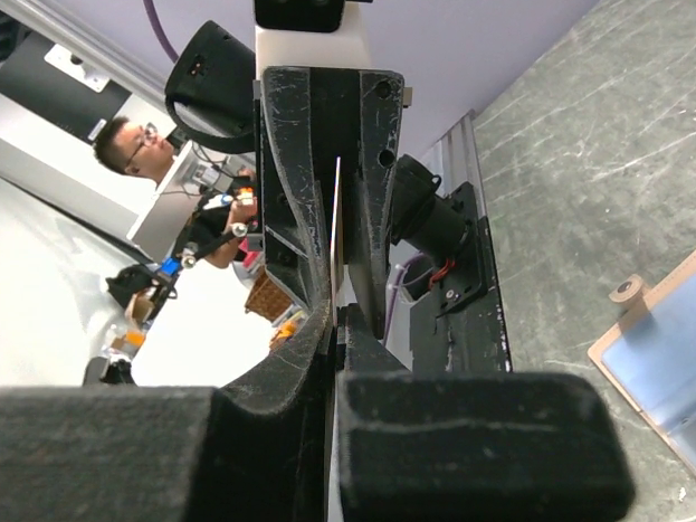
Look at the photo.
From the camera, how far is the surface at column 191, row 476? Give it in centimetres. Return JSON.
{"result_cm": 3.0}
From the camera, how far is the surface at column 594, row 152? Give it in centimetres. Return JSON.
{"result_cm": 41.5}
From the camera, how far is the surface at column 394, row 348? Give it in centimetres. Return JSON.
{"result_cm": 52.5}
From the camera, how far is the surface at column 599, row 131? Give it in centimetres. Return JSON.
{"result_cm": 42.5}
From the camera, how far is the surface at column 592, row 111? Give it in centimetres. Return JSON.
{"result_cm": 44.9}
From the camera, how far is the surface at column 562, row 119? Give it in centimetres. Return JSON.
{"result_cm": 48.9}
